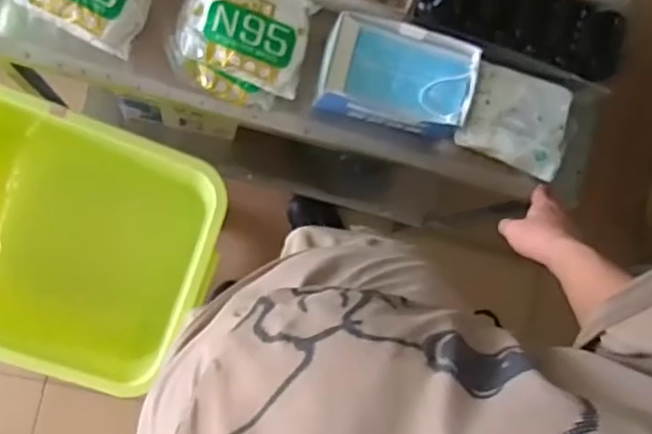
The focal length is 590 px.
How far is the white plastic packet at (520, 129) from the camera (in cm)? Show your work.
Edges: (456, 131), (559, 168)
Actual size ~ 14.3 cm
Size in pixels = sqrt((559 - 456)**2 + (168 - 131)**2) = 109 px
Distance = focal length * actual size / size in pixels = 590 * 14.3 / 109 = 77.4 cm
